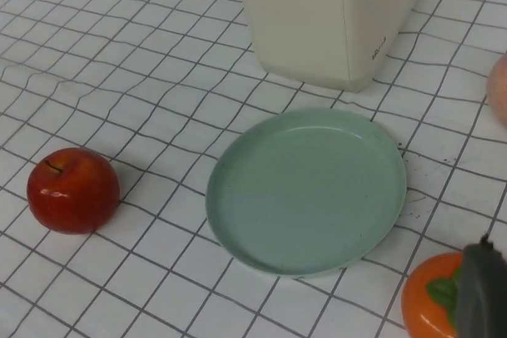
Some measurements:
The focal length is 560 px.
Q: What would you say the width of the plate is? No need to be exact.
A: 19 cm.
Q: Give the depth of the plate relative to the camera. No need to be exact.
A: 53 cm.
